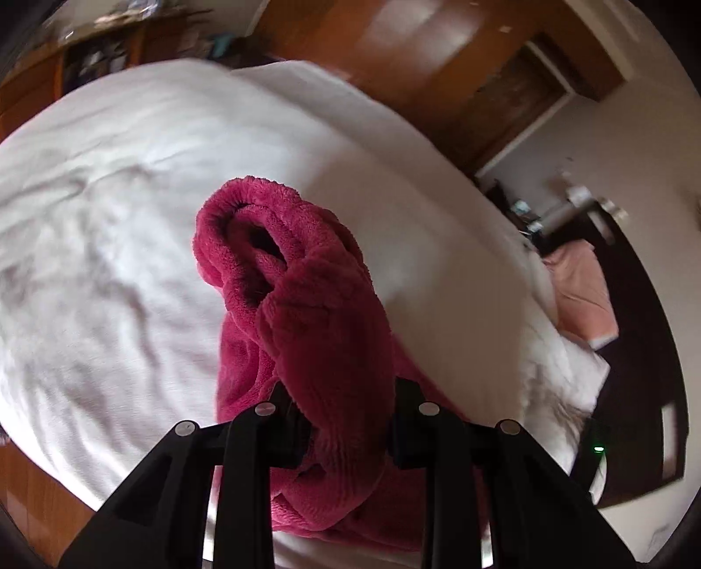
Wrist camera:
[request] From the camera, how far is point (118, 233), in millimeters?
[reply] Approx. 255 mm
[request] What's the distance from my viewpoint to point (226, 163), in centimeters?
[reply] Approx. 34.6 cm
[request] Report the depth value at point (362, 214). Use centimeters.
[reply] Approx. 45.3 cm
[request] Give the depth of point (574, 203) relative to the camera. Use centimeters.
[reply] Approx. 134.0 cm
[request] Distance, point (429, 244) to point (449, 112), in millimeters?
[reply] Approx. 2362 mm
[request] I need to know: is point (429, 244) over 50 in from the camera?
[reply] No
